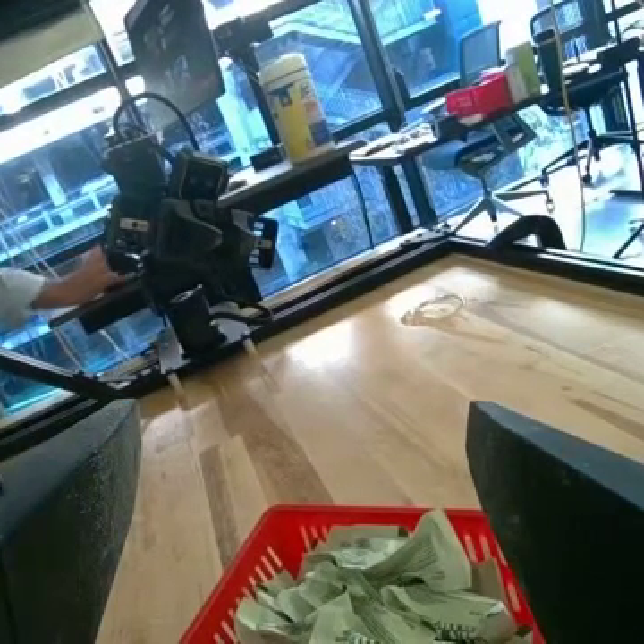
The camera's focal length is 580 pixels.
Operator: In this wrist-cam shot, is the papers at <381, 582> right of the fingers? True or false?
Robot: True
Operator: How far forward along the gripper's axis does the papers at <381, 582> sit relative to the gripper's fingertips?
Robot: 4.2 inches from the fingertips.
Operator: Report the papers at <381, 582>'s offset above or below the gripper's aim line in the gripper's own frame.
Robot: It's 5.6 inches down in the gripper's frame.
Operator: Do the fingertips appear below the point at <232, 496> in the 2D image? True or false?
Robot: False.
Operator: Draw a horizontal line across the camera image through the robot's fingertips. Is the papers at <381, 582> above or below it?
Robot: In the camera image, the papers at <381, 582> is below the robot's fingertips.
